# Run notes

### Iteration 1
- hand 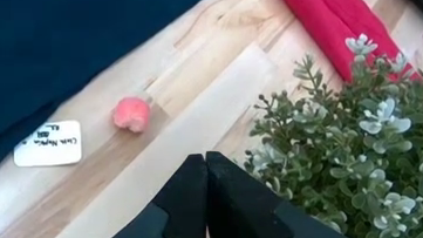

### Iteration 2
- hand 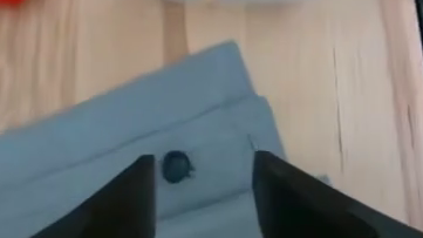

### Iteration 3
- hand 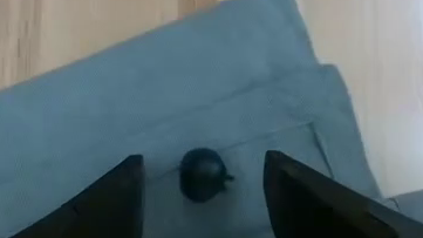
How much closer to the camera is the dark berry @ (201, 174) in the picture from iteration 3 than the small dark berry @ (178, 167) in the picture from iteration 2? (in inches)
2.7 in

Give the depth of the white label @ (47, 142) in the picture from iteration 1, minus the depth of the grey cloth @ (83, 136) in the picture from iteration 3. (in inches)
7.1 in

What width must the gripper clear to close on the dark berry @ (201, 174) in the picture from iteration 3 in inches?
0.6 in

